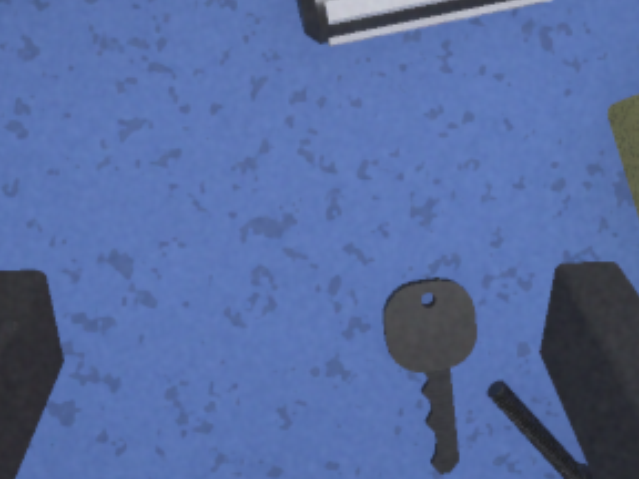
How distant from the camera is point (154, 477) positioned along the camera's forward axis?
198 millimetres

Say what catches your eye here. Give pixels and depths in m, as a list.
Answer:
- key [433,351]: 0.193 m
- bolt [546,446]: 0.197 m

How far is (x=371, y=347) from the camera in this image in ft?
0.638

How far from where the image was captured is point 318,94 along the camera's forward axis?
0.177 meters

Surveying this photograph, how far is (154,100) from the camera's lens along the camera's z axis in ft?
0.572

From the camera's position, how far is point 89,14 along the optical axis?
168 millimetres
